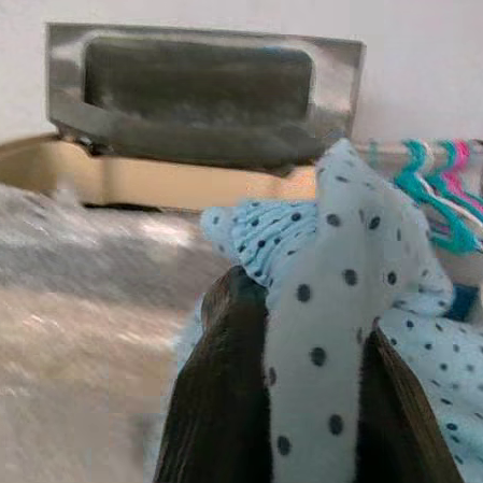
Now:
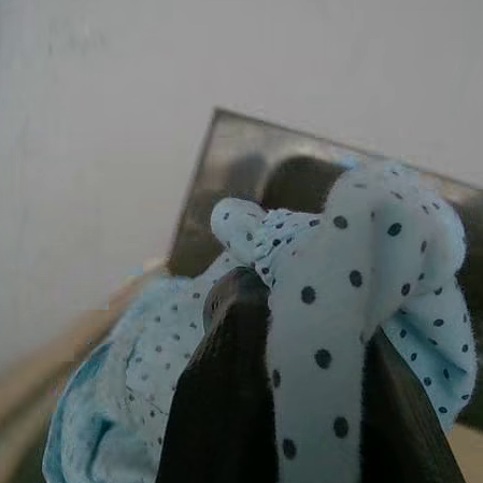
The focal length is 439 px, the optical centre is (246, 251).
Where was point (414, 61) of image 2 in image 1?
out of view
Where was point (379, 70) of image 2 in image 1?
out of view
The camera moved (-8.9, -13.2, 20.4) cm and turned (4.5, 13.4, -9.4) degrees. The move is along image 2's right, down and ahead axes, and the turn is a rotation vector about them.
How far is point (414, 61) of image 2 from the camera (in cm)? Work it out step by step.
Same point in image 1: out of view, so can't triangulate
Depth by eye ~ 46.0 cm
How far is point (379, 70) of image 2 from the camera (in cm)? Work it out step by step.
Same point in image 1: out of view, so can't triangulate
Depth by eye ~ 46.3 cm
